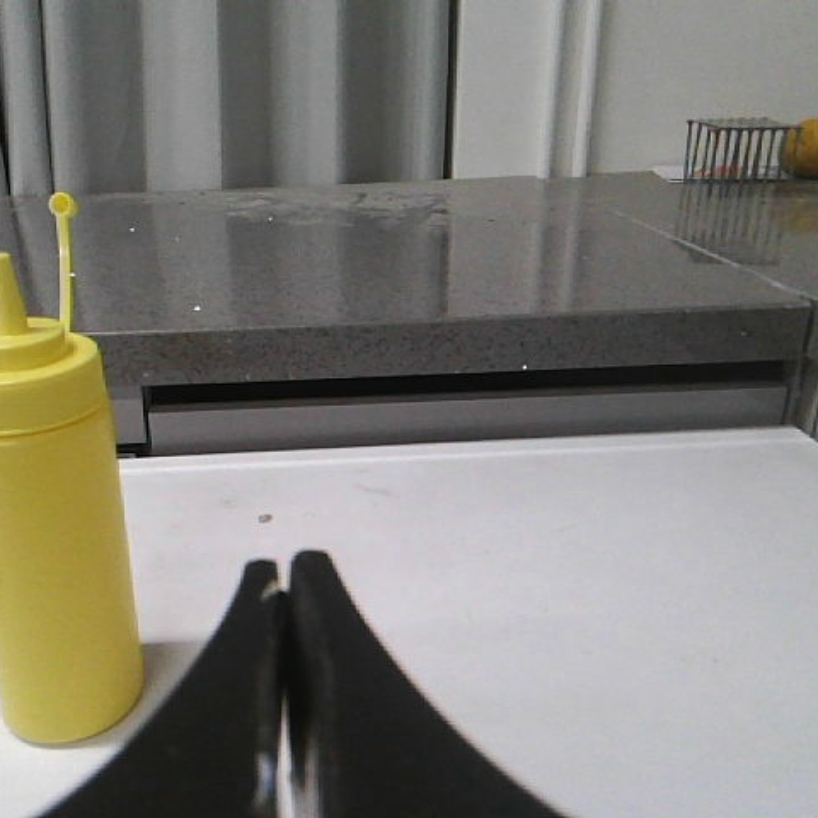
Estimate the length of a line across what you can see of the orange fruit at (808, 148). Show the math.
True size ≈ 6.8 cm
Endpoints: (808, 120), (808, 178)
Apparent size = 178 - 120 = 58 px
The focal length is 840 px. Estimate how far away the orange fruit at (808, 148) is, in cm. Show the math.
Depth = focal length × true size / apparent size = 840 × 6.8 / 58 = 98.5 cm
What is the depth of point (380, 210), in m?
0.940
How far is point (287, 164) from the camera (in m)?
1.181
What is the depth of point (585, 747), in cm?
34.4
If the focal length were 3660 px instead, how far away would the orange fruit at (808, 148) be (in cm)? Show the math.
Depth = focal length × true size / apparent size = 3660 × 6.8 / 58 = 429.1 cm
